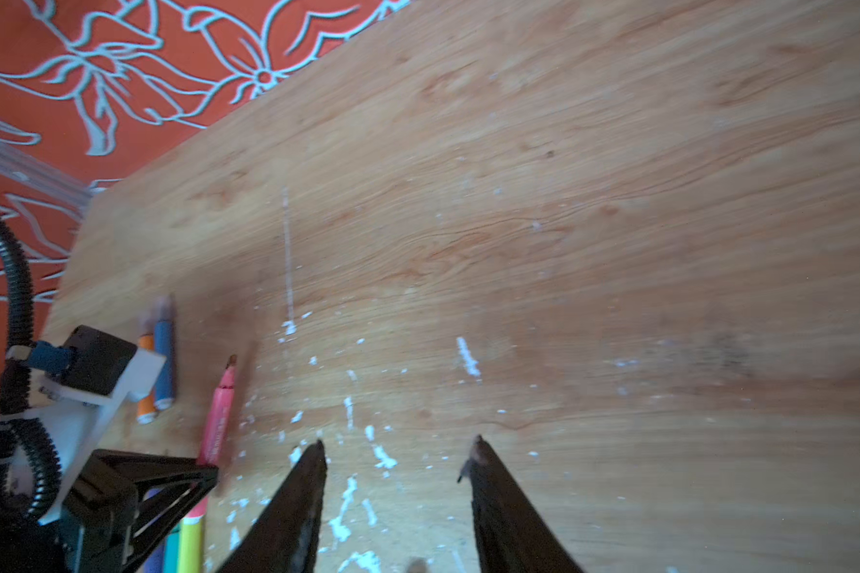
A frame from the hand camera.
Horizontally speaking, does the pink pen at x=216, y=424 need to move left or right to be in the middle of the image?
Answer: right
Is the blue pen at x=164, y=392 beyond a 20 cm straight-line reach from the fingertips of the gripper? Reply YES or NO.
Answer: YES
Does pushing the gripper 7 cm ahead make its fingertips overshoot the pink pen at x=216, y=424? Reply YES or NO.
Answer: NO
